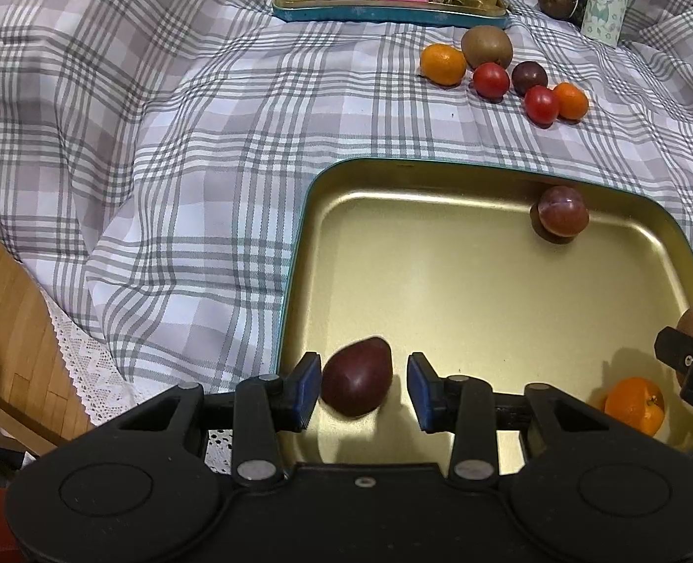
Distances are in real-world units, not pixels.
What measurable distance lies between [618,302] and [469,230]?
13.1 centimetres

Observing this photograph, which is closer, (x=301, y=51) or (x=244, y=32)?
(x=301, y=51)

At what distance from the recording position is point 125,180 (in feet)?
1.065

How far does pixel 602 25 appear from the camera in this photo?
0.350 meters

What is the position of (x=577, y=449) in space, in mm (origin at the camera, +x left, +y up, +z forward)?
(-46, -35, 59)

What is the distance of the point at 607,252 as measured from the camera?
0.240 meters

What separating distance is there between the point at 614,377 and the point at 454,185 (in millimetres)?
181

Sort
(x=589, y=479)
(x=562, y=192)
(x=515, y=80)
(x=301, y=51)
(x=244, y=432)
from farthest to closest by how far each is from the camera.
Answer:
(x=301, y=51) > (x=515, y=80) > (x=562, y=192) > (x=244, y=432) > (x=589, y=479)

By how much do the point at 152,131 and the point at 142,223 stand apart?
107 mm

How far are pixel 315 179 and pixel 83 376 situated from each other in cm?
28.6

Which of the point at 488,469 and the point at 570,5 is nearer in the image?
the point at 488,469

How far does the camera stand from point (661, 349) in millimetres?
142

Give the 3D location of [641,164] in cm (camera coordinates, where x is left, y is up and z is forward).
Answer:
(-28.3, 11.3, 25.9)

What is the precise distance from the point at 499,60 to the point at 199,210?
0.304 metres

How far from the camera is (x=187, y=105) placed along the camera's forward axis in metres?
0.299

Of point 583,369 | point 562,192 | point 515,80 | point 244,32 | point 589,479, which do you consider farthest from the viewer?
point 244,32

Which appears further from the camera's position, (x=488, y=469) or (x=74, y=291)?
(x=74, y=291)

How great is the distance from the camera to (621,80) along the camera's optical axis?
1.083ft

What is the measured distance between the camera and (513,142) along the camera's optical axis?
0.870ft

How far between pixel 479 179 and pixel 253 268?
6.71 inches

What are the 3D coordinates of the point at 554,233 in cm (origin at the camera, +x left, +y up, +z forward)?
(-15.1, 3.5, 23.7)

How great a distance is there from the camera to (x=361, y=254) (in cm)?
24.4

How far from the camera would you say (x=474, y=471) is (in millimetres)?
60
